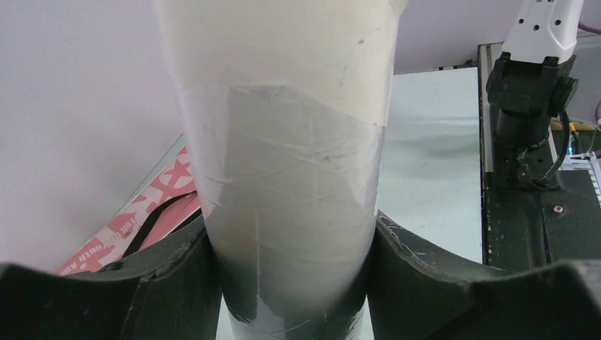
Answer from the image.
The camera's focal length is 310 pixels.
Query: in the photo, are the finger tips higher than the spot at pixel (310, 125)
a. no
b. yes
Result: a
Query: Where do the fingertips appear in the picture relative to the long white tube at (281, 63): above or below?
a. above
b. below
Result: b
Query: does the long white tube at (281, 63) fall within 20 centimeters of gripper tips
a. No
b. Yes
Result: b
